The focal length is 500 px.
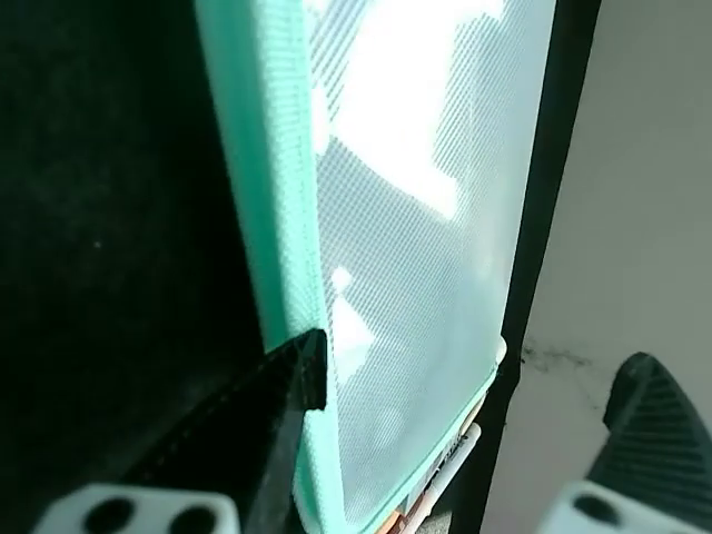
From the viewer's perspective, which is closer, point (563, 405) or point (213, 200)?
point (213, 200)

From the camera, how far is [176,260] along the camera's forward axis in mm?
122

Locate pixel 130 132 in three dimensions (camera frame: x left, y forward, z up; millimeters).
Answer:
(44, 102, 26)

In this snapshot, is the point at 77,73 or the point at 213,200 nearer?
the point at 77,73

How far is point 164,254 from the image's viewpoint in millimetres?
117

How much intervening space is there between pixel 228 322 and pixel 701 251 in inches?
12.93

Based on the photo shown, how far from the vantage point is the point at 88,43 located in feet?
0.297

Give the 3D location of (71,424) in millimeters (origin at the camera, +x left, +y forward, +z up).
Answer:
(58, 105, -34)

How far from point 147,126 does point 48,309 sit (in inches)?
1.62

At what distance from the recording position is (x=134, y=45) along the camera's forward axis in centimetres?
9.8

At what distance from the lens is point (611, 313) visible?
0.383m

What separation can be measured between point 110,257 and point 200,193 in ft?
0.090

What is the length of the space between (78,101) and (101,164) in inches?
0.48

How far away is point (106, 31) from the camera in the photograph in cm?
9.3

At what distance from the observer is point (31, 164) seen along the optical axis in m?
0.086

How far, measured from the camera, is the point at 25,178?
8.6cm

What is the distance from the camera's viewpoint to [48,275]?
0.094 meters

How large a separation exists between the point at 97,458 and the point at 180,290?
0.041 meters

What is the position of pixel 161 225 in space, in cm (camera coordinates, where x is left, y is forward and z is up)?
(4.3, 11.5, 0.8)

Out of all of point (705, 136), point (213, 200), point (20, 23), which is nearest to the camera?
point (20, 23)

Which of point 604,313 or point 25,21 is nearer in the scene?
point 25,21

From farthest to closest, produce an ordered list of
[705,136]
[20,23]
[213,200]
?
1. [705,136]
2. [213,200]
3. [20,23]

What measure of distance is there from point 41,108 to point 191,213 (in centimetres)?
4.2
